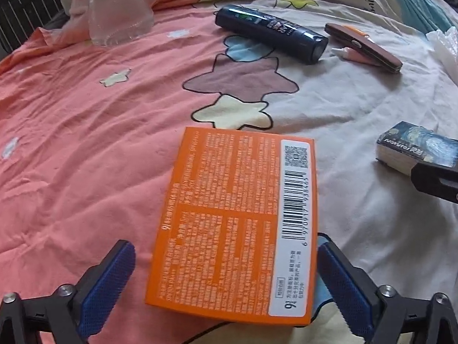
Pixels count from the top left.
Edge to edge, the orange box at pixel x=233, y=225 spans 0.07 metres.
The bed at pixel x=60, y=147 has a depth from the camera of 0.16 metres.
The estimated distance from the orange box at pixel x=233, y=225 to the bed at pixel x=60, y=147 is 0.16 metres.
